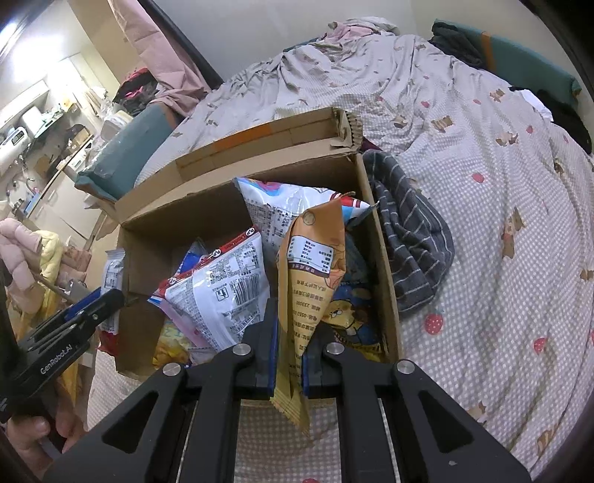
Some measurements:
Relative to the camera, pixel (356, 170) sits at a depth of 6.8 inches.
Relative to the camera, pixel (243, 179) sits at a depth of 7.1 inches.
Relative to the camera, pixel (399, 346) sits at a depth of 4.8 inches.
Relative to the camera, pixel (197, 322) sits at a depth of 5.9 inches.
